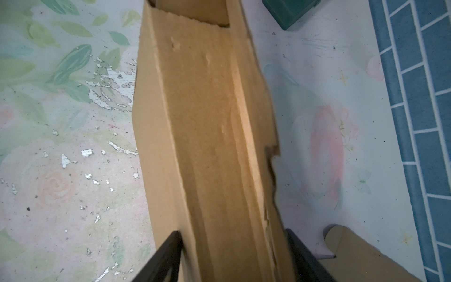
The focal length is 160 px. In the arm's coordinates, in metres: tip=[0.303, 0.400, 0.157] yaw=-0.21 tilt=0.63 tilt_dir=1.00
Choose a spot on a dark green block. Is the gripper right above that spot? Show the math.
Dark green block: at (287, 11)
Spot straight below the gripper: (203, 196)
Gap right in the image ~ 0.136 m
Gap up in the image ~ 0.288 m
Image right, in the arm's axes = (cos(yaw), sin(yaw)) = (cos(-0.21), sin(-0.21)) = (0.978, -0.208)
Image up, in the arm's axes = (-sin(yaw), cos(yaw)) = (0.208, 0.978)
Move = gap right * image right + gap up * image up = 0.136 * (0.978, -0.208) + 0.288 * (0.208, 0.978) = (0.193, 0.253) m
Target = tip + move = (0.303, 0.400) + (0.193, 0.253) = (0.496, 0.653) m
Length of the move = sqrt(0.193**2 + 0.253**2) = 0.318 m
Lined up (within 0.02 m)? 0.318 >= 0.02, so no
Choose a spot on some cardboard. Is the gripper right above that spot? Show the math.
Cardboard: at (202, 116)
Spot straight below the gripper: (203, 196)
Gap right in the image ~ -0.016 m
Gap up in the image ~ 0.063 m
Image right, in the arm's axes = (cos(yaw), sin(yaw)) = (cos(-0.21), sin(-0.21)) = (0.978, -0.208)
Image up, in the arm's axes = (-sin(yaw), cos(yaw)) = (0.208, 0.978)
Move = gap right * image right + gap up * image up = -0.016 * (0.978, -0.208) + 0.063 * (0.208, 0.978) = (-0.003, 0.065) m
Target = tip + move = (0.303, 0.400) + (-0.003, 0.065) = (0.300, 0.465) m
Length of the move = sqrt((-0.003)**2 + 0.065**2) = 0.065 m
Lined up (within 0.02 m)? 0.065 >= 0.02, so no
